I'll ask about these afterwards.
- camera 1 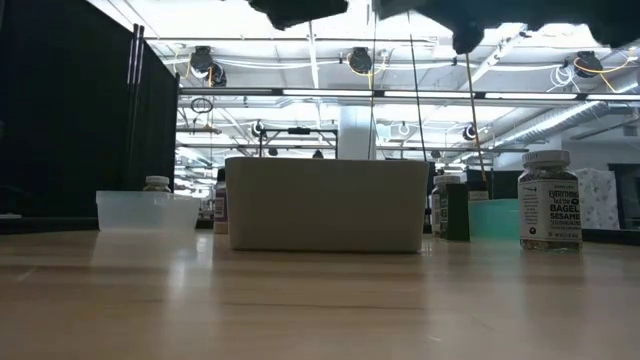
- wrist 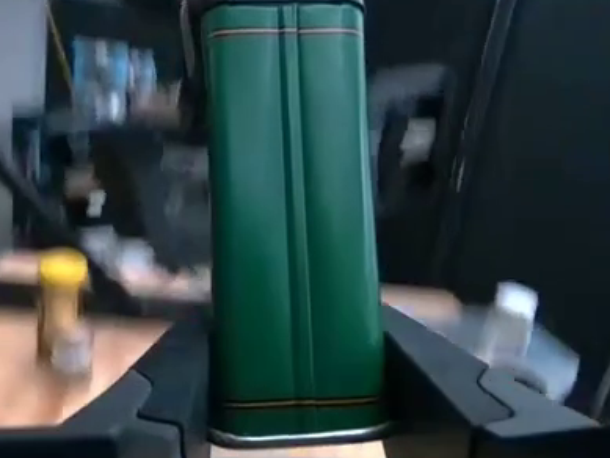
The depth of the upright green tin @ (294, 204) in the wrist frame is 8.8 cm.
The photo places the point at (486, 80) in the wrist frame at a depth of 128.7 cm.
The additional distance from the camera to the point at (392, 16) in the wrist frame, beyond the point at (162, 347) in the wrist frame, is 131.6 cm.
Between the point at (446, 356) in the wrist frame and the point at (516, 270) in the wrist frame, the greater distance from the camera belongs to the point at (516, 270) in the wrist frame.
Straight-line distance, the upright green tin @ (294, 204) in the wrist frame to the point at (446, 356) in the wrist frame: 3.5 cm.
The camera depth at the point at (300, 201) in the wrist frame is 8.8 cm.
